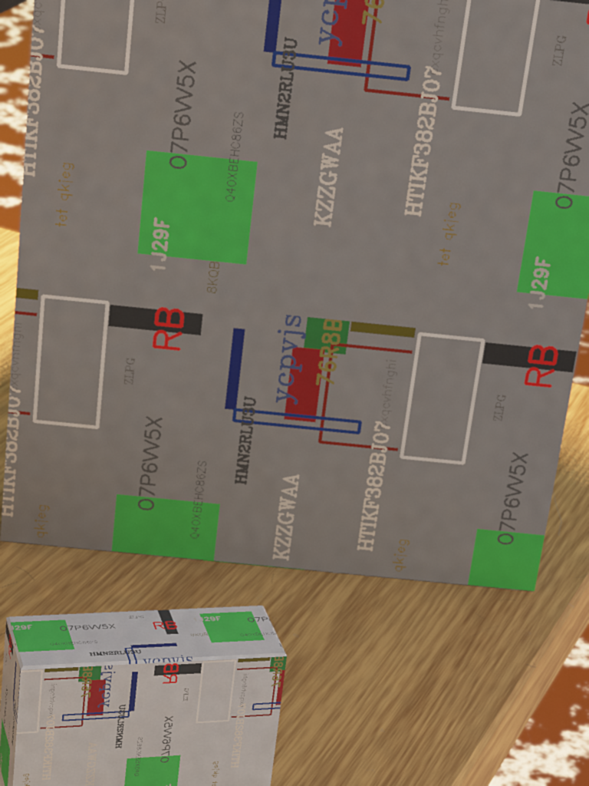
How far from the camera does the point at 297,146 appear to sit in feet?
2.579

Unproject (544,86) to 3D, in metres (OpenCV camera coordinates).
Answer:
(0.087, -0.106, 0.777)

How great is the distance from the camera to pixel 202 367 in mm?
823

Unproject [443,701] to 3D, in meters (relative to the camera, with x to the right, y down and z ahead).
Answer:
(0.053, 0.109, 0.789)

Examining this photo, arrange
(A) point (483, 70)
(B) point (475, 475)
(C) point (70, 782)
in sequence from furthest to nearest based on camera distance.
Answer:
1. (B) point (475, 475)
2. (A) point (483, 70)
3. (C) point (70, 782)

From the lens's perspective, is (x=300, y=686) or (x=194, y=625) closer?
(x=194, y=625)

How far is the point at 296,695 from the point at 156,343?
13.9 centimetres

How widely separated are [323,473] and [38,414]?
4.28 inches

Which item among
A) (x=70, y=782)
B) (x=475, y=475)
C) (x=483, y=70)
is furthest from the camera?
(x=475, y=475)

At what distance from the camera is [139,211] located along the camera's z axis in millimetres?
796

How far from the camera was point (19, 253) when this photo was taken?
80.3 centimetres

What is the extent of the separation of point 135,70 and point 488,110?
0.124 meters

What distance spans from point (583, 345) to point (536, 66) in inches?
73.71

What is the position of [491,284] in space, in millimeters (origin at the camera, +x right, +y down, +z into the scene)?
(71, -39, 809)

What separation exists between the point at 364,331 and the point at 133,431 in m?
0.095

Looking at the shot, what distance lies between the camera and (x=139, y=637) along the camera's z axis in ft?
2.210

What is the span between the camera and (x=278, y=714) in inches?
26.92

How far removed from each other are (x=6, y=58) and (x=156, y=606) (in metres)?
2.631

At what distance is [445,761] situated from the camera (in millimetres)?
756

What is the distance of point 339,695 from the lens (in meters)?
0.785

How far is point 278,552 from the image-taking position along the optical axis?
857 millimetres
